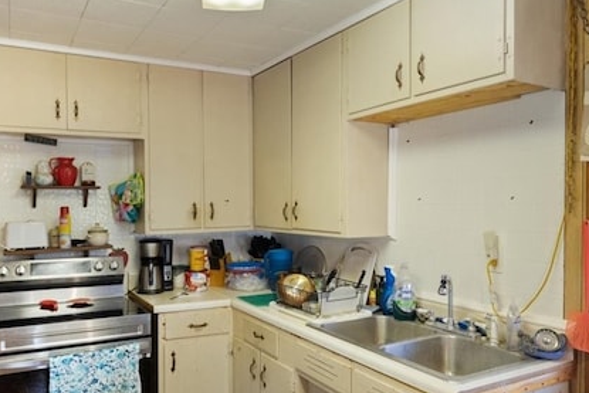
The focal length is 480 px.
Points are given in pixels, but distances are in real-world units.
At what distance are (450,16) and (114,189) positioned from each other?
83.7 inches

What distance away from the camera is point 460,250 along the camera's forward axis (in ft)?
7.26

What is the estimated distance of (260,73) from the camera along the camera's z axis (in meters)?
3.12

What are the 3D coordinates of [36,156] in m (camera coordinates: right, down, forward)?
(-1.56, -0.24, 2.79)

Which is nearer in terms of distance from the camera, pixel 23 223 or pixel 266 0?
pixel 266 0

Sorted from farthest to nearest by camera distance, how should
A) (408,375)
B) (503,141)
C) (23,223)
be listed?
1. (23,223)
2. (503,141)
3. (408,375)

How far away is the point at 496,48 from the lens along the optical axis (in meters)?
1.72

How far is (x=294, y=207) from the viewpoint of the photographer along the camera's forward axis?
2761 millimetres

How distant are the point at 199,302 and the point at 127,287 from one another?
0.62m

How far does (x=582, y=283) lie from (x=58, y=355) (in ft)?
7.07

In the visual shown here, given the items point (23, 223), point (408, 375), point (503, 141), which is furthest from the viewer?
point (23, 223)

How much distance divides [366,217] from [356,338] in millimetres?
599

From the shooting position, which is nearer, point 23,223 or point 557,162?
point 557,162

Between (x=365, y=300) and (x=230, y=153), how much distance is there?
50.2 inches

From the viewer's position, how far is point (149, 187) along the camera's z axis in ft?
9.24

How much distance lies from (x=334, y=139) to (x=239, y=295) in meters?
1.08

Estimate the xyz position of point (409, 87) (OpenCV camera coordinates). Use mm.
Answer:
(459, -440, 2039)

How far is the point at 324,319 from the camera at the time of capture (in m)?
2.23

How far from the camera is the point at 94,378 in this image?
217cm

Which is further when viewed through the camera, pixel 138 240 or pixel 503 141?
pixel 138 240

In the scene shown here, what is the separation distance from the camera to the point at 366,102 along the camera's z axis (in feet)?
7.42

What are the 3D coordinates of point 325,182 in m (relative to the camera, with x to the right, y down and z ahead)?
(0.15, -0.07, 2.53)

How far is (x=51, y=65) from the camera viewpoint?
254 cm
